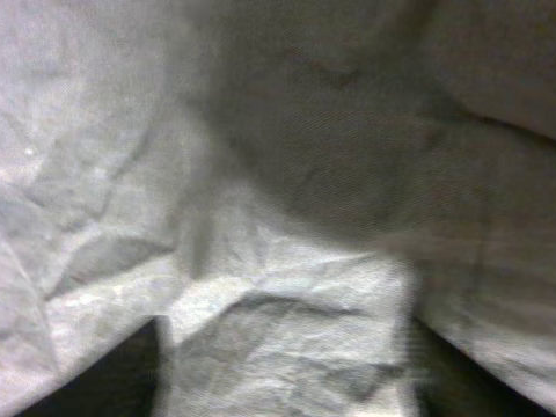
Please report the distance between the lens and point (372, 145). Report lengths in millimetres. Roughly is fine. Format: JSON
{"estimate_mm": 92}
Which is at a greater distance from the camera, point (506, 189) or point (260, 379)? Format: JSON
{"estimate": "point (260, 379)"}
From the camera, how far is point (286, 20), in millimetres? Roughly is fine. Format: JSON
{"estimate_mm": 86}
whats closer to the camera point (167, 115) or point (395, 80)
Format: JSON
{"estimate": "point (395, 80)"}
Tell me the distance from the camera to point (437, 172). Report lengths in millimetres. Roughly is fine. Format: JSON
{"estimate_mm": 90}
